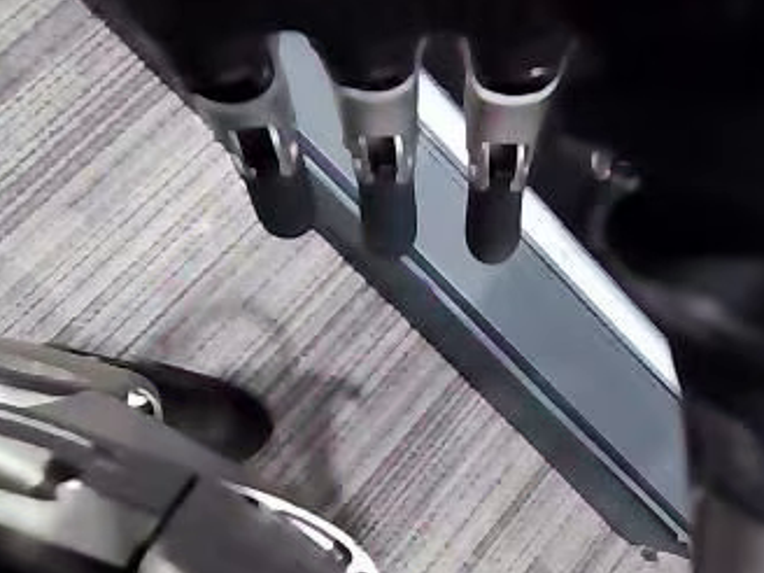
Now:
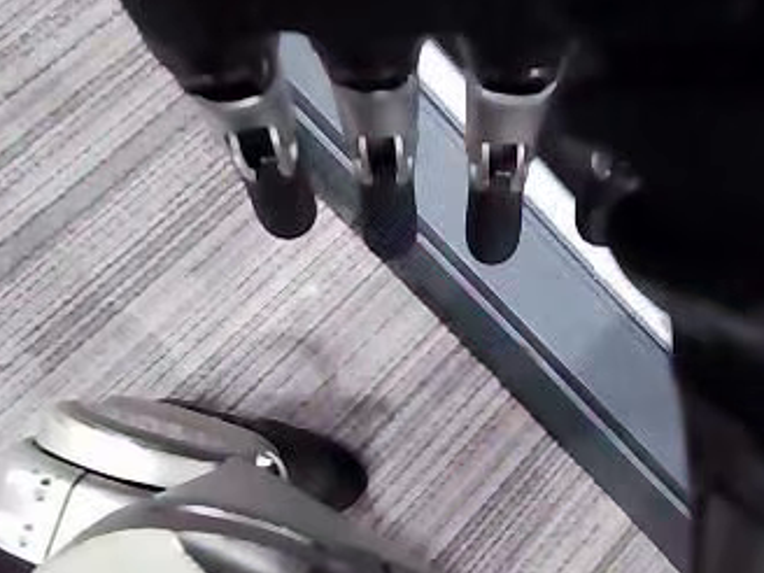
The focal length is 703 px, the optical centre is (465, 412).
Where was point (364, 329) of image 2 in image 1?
[263, 268]
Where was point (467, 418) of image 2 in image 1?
[375, 360]
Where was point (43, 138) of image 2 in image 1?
out of view
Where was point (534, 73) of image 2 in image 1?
on the gripper
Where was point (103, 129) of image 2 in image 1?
out of view
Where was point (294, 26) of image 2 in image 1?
on the gripper
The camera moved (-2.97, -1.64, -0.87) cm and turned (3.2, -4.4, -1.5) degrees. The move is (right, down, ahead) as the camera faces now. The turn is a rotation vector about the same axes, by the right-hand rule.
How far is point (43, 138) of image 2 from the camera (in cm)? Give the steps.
Match in image 1: out of view, so can't triangulate
Depth ≈ 54.2 cm
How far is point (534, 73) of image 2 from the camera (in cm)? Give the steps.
Match in image 1: it moves with the camera, so can't triangulate
Depth ≈ 12.5 cm
